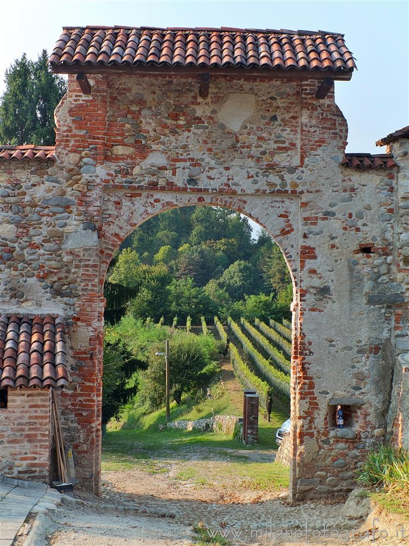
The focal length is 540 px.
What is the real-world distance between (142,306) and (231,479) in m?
35.4

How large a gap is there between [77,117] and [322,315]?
4.45 metres

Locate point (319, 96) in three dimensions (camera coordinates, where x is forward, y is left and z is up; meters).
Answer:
(7.66, -1.62, 2.48)

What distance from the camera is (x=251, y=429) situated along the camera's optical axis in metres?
16.1

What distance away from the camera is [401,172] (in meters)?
7.79

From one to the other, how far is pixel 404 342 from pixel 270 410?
1321 centimetres

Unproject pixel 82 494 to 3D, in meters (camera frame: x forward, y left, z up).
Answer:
(7.15, 1.61, -2.91)

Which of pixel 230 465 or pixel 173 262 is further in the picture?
pixel 173 262

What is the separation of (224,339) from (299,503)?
91.3 ft

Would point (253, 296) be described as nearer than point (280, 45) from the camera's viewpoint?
No

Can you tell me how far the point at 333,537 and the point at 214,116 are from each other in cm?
564

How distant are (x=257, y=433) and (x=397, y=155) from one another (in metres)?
11.0

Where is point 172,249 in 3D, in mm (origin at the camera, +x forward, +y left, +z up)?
(66062, 3882, 2886)

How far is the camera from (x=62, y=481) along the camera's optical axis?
270 inches

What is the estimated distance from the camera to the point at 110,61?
279 inches

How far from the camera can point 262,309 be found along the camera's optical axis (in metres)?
45.6

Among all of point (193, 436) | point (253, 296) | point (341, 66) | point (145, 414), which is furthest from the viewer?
point (253, 296)

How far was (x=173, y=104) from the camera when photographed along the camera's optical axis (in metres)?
7.78

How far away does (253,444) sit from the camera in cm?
1600

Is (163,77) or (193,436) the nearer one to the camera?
(163,77)

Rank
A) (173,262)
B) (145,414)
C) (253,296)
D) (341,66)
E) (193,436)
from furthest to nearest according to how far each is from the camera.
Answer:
(173,262)
(253,296)
(145,414)
(193,436)
(341,66)

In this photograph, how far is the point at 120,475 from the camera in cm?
1066

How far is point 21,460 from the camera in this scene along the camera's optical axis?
655cm
